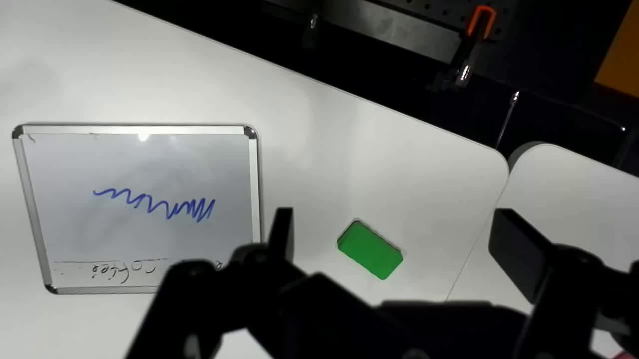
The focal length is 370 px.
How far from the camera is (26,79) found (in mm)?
521

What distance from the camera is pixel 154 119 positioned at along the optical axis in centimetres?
54.5

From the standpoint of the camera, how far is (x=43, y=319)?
626 millimetres

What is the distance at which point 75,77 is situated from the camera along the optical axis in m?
0.52

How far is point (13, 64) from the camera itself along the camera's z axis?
515 millimetres

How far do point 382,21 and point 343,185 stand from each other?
0.25 m

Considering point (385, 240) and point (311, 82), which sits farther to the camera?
point (385, 240)

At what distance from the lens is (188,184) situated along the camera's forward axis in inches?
22.56

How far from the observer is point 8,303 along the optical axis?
615 mm

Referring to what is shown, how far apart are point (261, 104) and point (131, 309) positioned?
0.42m

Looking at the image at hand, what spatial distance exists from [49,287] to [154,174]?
27.5 centimetres

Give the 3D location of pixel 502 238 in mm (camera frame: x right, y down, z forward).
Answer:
(73, 23, 149)

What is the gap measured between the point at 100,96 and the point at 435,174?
518 mm

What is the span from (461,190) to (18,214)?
703 millimetres

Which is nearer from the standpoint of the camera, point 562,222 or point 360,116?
point 360,116

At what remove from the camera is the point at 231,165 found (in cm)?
56.9

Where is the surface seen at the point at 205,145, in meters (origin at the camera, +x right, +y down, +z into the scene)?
(-0.177, -0.055, 0.558)

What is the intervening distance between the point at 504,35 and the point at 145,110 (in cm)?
51.1

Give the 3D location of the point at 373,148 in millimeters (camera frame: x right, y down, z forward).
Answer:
(80, -52, 574)

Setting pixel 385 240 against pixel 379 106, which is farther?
pixel 385 240

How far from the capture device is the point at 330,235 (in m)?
0.61
